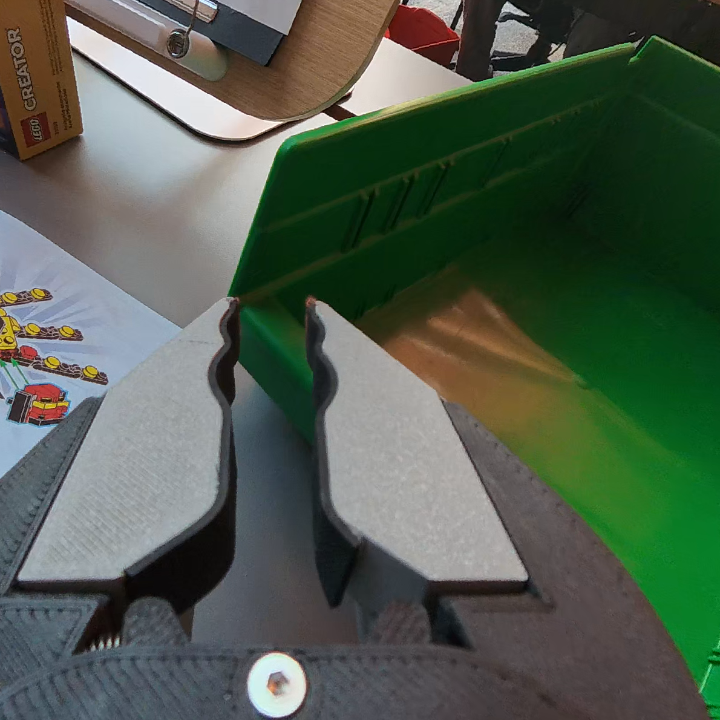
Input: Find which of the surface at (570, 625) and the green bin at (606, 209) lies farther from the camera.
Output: green bin at (606, 209)
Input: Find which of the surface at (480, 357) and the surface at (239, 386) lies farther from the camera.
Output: surface at (480, 357)
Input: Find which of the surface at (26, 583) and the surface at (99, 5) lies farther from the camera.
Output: surface at (99, 5)
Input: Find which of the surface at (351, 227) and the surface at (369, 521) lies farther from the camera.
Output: surface at (351, 227)
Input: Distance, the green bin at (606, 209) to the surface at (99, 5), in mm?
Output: 315
